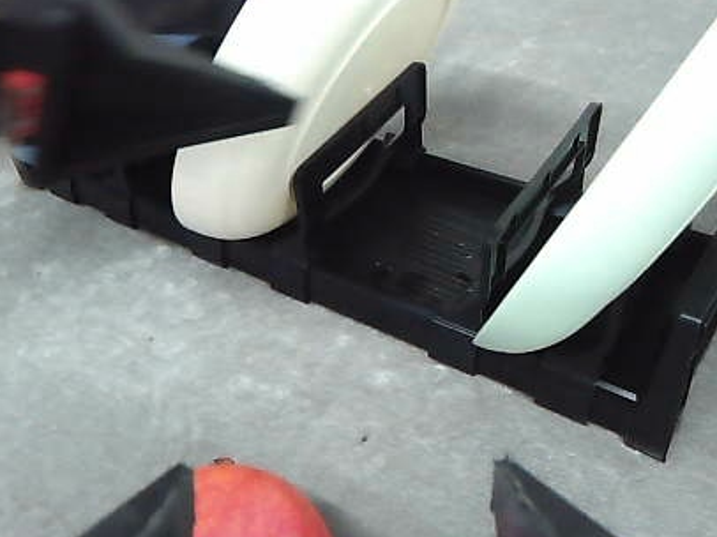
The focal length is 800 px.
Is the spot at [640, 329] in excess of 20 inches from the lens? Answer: No.
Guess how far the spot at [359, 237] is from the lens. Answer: 41.9 centimetres.
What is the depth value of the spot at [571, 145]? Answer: 35.3 centimetres.
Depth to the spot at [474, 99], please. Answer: 51.8 centimetres.
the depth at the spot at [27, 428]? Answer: 35.7 centimetres.
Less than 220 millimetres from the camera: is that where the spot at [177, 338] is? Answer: No.
